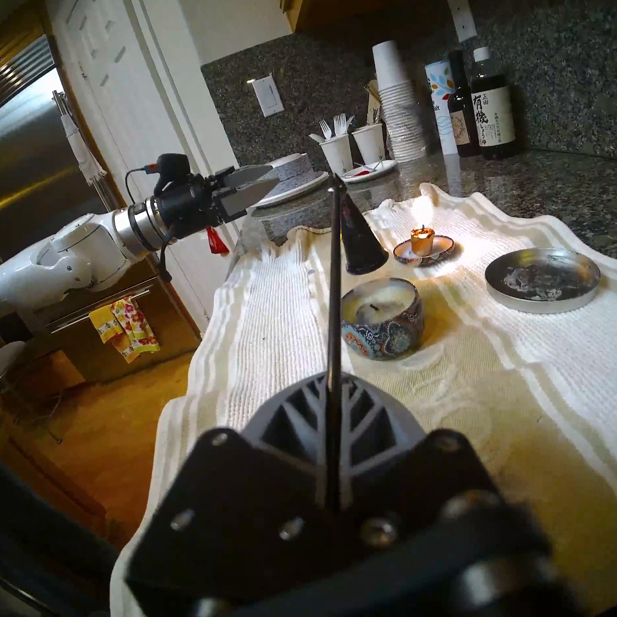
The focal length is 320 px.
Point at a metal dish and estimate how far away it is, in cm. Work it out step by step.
Position in the image: (534, 279)
Edges: (486, 279), (599, 281)
Size in the image = sqrt((599 - 486)^2 + (281 - 279)^2) = 113 px
Real size ≈ 8.0 cm
Distance = focal length * real size / size in the image = 320 * 8.0 / 113 = 22.7 cm
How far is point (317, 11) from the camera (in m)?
0.780
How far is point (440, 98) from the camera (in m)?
0.689
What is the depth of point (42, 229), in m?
1.634
